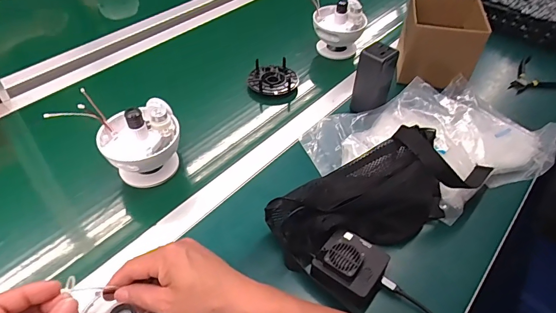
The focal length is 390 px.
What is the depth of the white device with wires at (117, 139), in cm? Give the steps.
Endpoints: (80, 89), (178, 168)
Actual span ≈ 19.8 cm
Span in pixels = √((178 - 80)² + (168 - 89)²) = 126 px
Distance = focal length · actual span / span in pixels = 390 · 19.8 / 126 = 61.3 cm
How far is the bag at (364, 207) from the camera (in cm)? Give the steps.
Endpoints: (292, 271), (477, 165)
Actual span ≈ 29.8 cm
Span in pixels = √((477 - 292)² + (271 - 165)²) = 213 px
Distance = focal length · actual span / span in pixels = 390 · 29.8 / 213 = 54.6 cm
